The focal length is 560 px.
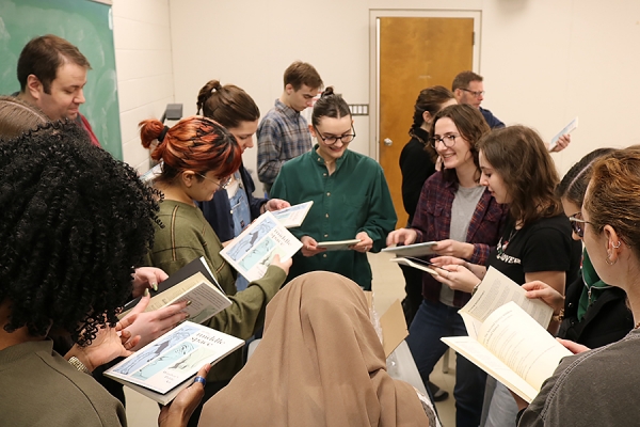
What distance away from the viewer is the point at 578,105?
6.34 m

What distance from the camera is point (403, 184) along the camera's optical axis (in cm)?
365

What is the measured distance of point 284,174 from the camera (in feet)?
9.41

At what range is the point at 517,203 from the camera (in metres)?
2.12

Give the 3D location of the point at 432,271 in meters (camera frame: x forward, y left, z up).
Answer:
(2.30, -0.46, -0.24)

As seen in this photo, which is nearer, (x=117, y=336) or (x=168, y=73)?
(x=117, y=336)

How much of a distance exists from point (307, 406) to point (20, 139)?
0.75 meters

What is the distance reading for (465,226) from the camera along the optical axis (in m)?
2.55

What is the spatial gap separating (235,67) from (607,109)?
166 inches

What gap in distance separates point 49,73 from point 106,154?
1663mm

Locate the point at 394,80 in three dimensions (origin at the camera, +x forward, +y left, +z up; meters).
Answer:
(6.04, -0.80, 1.43)

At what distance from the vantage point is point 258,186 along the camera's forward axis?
6.18 meters

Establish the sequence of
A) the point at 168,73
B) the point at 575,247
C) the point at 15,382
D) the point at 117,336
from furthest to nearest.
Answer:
the point at 168,73 → the point at 575,247 → the point at 117,336 → the point at 15,382

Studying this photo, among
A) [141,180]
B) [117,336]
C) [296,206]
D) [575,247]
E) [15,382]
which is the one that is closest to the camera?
[15,382]

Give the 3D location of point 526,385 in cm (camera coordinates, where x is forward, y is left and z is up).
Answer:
(150, -55, -46)

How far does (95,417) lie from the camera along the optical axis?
85 cm

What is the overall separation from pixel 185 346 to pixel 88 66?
1.60 m

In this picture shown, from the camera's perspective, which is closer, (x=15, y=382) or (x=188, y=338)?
(x=15, y=382)

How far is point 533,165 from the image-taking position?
2.12 m

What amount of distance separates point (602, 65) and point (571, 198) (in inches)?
209

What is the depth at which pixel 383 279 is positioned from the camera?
200 inches

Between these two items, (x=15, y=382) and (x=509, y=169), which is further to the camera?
(x=509, y=169)

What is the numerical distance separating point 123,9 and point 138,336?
3.26m
